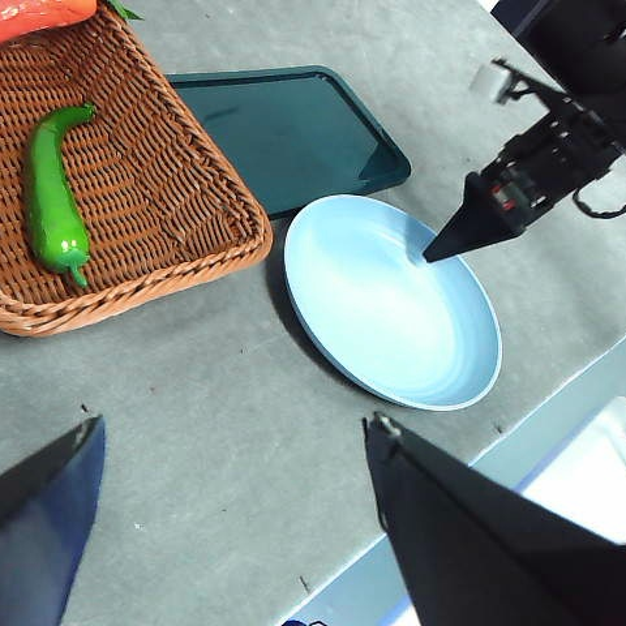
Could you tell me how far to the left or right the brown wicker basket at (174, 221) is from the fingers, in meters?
0.045m to the left or so.
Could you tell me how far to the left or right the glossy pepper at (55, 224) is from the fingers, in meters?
0.105m to the left or so.
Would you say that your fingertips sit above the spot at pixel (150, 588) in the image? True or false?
True.
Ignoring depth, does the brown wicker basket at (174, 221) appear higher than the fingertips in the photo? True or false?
True.
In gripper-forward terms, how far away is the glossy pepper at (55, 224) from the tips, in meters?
The glossy pepper at (55, 224): 0.222m.
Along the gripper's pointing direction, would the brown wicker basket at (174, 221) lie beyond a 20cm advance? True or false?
true
